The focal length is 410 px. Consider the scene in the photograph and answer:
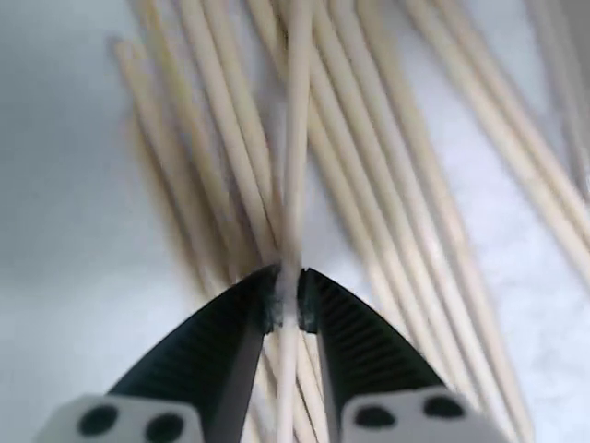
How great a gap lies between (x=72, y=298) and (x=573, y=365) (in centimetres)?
20.0

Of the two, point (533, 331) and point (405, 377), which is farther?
point (533, 331)

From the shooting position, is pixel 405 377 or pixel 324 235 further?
pixel 324 235

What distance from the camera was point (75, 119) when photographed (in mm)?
136

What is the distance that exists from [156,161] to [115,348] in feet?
0.24

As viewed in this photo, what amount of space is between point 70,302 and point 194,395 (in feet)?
0.29

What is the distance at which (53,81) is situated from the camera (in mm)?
131

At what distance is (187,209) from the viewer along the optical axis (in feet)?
0.47

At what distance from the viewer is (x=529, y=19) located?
13.7 centimetres

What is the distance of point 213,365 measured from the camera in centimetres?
9.6

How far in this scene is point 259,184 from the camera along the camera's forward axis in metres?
0.14

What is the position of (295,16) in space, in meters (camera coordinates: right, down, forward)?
(-0.003, -0.064, 0.130)

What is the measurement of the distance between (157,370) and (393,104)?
0.356 ft

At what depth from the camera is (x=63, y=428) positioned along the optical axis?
0.241 feet

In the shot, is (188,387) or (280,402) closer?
(188,387)

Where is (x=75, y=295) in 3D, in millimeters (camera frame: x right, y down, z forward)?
(-83, 27, 151)

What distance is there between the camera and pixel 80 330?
0.15 meters

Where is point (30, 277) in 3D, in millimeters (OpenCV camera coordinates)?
(-96, 19, 146)

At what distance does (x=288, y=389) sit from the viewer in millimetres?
151

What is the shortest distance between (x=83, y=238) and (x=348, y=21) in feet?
0.38
